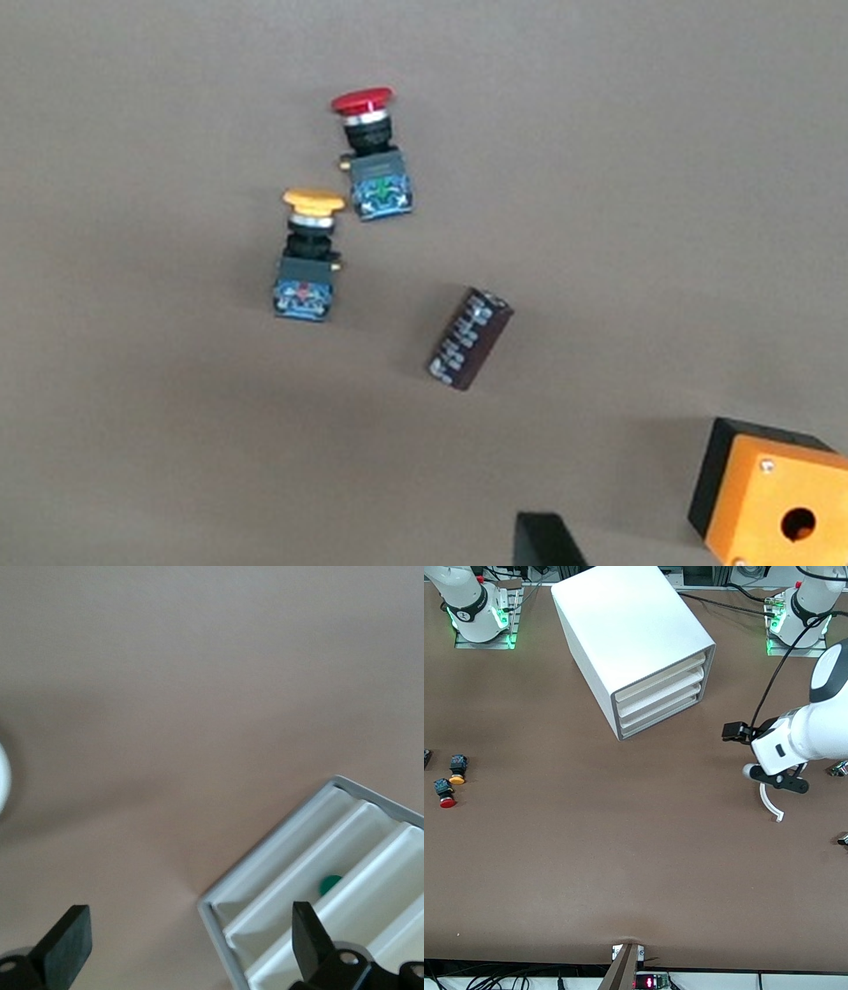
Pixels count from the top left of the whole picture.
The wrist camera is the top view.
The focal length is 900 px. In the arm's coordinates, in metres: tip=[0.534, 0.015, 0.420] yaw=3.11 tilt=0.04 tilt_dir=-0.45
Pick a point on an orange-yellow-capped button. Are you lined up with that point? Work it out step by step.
Orange-yellow-capped button: at (309, 256)
Spot straight below the gripper: (316, 236)
Offset right in the picture ≈ -0.005 m
Offset up in the picture ≈ -0.011 m
Picture right, in the arm's axes = (cos(yaw), sin(yaw)) = (cos(3.11), sin(3.11)) = (-1.000, 0.032)
Picture up, in the arm's axes = (-sin(yaw), cos(yaw)) = (-0.032, -1.000)
Move = offset right × picture right + offset up × picture up = -0.005 × (-1.000, 0.032) + (-0.011) × (-0.032, -1.000) = (0.005, 0.011) m
Target = tip + move = (0.534, 0.015) + (0.005, 0.011) = (0.539, 0.026) m
Length of the move = √(0.005² + 0.011²) = 0.012 m
Lined up (within 0.02 m)? 0.012 < 0.02, so yes
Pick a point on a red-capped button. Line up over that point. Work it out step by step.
Red-capped button: at (371, 144)
Spot straight below the gripper: (316, 236)
Offset right in the picture ≈ 0.035 m
Offset up in the picture ≈ 0.058 m
Picture right, in the arm's axes = (cos(yaw), sin(yaw)) = (cos(3.11), sin(3.11)) = (-1.000, 0.032)
Picture up, in the arm's axes = (-sin(yaw), cos(yaw)) = (-0.032, -1.000)
Move = offset right × picture right + offset up × picture up = 0.035 × (-1.000, 0.032) + 0.058 × (-0.032, -1.000) = (-0.037, -0.057) m
Target = tip + move = (0.534, 0.015) + (-0.037, -0.057) = (0.497, -0.042) m
Length of the move = √((-0.037)² + (-0.057)²) = 0.068 m
Lined up already (within 0.02 m)? 0.068 ≥ 0.02, so no
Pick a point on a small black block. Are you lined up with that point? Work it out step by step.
Small black block: at (469, 335)
Spot straight below the gripper: (316, 236)
Offset right in the picture ≈ 0.096 m
Offset up in the picture ≈ -0.062 m
Picture right, in the arm's axes = (cos(yaw), sin(yaw)) = (cos(3.11), sin(3.11)) = (-1.000, 0.032)
Picture up, in the arm's axes = (-sin(yaw), cos(yaw)) = (-0.032, -1.000)
Move = offset right × picture right + offset up × picture up = 0.096 × (-1.000, 0.032) + (-0.062) × (-0.032, -1.000) = (-0.094, 0.065) m
Target = tip + move = (0.534, 0.015) + (-0.094, 0.065) = (0.440, 0.080) m
Length of the move = √((-0.094)² + 0.065²) = 0.114 m
Lined up (within 0.02 m)? 0.114 ≥ 0.02, so no
